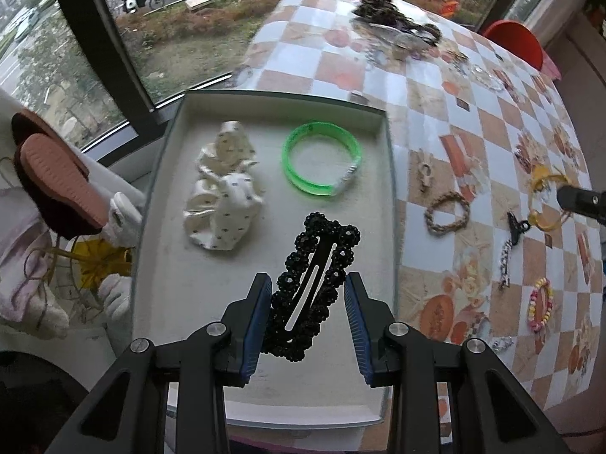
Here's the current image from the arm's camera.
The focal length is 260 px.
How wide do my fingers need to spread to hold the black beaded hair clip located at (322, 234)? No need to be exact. The black beaded hair clip located at (322, 234) is roughly 1 inch across.
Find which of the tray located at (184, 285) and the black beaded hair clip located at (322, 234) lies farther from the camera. Out of the tray located at (184, 285) and the black beaded hair clip located at (322, 234), the one further from the camera is the tray.
